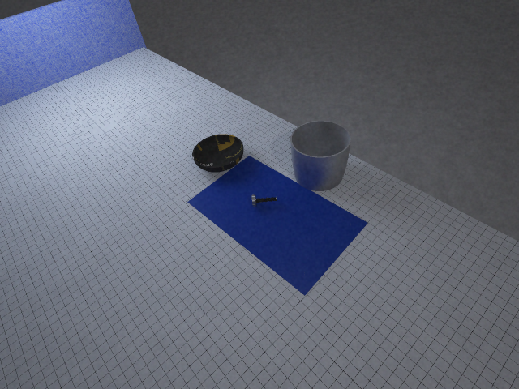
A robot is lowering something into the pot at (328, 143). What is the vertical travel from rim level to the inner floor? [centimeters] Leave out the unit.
11.0

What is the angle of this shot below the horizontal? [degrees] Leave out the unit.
47

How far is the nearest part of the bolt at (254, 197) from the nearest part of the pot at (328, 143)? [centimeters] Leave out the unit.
7.6

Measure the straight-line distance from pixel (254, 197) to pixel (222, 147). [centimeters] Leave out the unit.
24.6

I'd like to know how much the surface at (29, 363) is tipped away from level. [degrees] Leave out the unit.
0

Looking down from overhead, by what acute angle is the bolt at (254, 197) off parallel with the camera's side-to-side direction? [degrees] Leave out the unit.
1

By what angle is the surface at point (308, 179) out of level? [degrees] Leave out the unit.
85

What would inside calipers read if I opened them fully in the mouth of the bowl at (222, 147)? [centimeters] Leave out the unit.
13.7

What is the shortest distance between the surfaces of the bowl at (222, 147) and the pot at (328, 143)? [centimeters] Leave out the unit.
14.2

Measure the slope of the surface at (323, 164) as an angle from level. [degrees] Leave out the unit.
89

